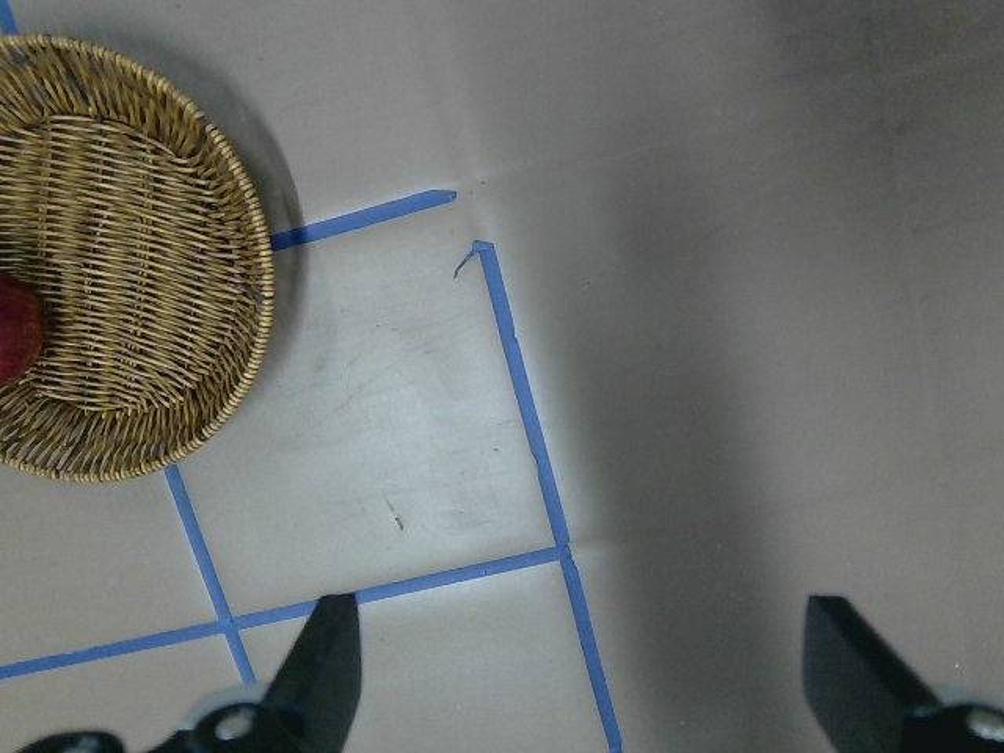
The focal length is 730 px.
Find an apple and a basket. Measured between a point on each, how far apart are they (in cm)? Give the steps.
Apple: at (19, 301), depth ≈ 41.1 cm
Basket: at (134, 226), depth ≈ 43.3 cm
Gap across the image ≈ 7.2 cm
Depth gap = 43.3 - 41.1 = 2.2 cm
Straight-line distance = √(gap across the image² + depth gap²) = √(7.2² + 2.2²) = 7.5 cm
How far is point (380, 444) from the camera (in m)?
0.460
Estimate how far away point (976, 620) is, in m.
0.465
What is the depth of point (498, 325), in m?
0.440
